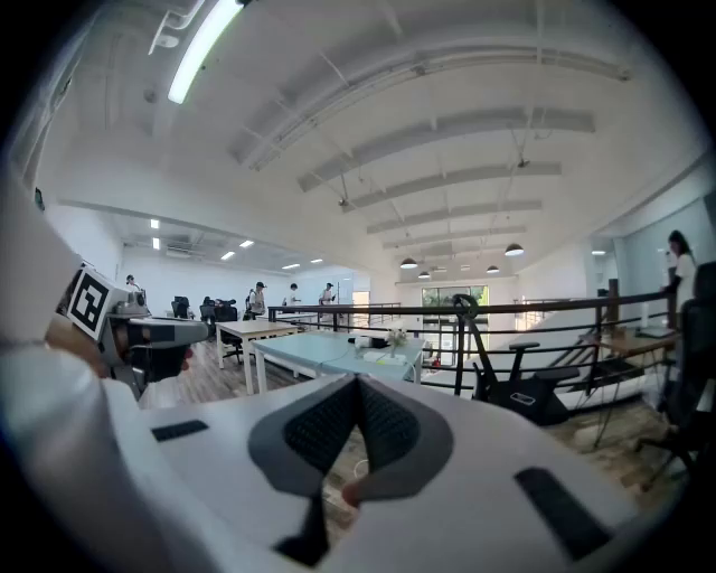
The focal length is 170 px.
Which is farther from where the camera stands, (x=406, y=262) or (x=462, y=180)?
(x=406, y=262)

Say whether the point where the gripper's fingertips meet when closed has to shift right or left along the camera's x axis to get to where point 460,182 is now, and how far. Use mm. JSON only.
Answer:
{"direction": "right", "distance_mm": 2230}

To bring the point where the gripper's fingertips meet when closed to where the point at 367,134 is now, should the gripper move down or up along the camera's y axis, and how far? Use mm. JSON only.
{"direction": "up", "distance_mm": 2567}

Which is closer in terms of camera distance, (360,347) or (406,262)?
(360,347)

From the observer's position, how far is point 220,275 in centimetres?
493.9

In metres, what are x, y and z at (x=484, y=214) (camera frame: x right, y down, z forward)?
(3.611, -2.173, 4.029)

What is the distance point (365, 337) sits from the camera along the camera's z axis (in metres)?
1.172

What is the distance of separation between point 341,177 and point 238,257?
4.810 metres

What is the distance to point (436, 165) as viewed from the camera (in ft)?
9.515

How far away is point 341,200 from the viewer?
2.887 meters

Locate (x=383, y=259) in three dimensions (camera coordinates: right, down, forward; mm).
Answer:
(972, -1279, 7084)

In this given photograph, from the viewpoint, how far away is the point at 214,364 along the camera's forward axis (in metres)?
2.269

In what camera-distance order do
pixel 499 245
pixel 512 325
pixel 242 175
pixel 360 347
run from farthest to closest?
pixel 499 245, pixel 512 325, pixel 242 175, pixel 360 347

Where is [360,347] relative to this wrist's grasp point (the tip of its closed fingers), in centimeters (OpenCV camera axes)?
(1.1, 35.8, 105.2)

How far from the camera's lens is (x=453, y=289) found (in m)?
6.226

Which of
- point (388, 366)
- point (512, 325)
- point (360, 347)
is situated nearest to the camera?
point (388, 366)

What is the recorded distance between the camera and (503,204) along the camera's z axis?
3.665 m

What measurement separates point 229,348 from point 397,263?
266.23 inches

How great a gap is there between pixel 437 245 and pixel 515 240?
3.051 m

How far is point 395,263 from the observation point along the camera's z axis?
24.627ft

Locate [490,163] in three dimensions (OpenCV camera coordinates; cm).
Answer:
(273.8, -263.7, 254.7)

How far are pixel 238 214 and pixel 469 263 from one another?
7.374m

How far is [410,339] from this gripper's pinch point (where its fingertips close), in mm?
1372

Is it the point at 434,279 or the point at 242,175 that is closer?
the point at 242,175

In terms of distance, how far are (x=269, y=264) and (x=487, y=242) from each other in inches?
326.92

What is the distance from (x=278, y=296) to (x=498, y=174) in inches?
287.00

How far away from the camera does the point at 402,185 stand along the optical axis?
3690 millimetres
